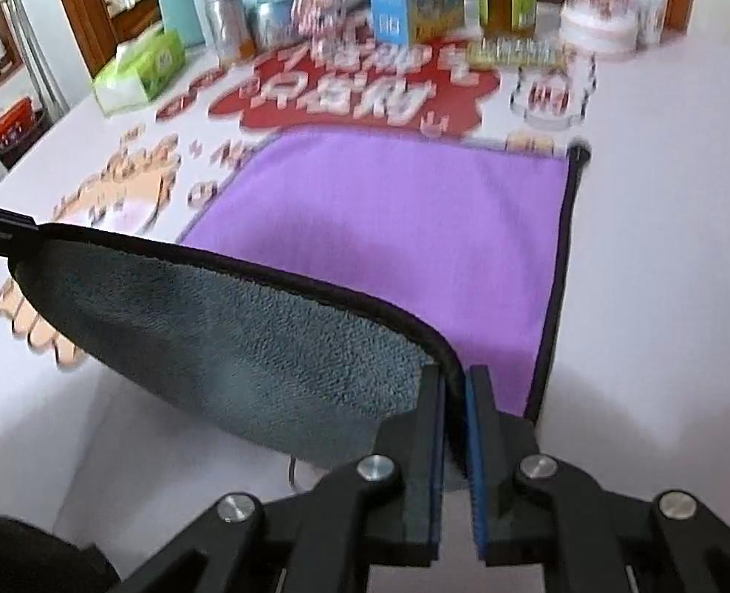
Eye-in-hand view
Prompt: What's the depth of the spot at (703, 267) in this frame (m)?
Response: Roughly 0.248 m

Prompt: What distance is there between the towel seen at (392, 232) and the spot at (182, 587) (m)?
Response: Roughly 0.276 m

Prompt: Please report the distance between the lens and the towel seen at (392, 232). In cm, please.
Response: Roughly 31.3 cm

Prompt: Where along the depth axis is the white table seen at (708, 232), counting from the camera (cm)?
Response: Roughly 26.3 cm

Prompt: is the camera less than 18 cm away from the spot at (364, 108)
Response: No

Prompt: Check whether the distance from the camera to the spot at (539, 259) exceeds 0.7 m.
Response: No

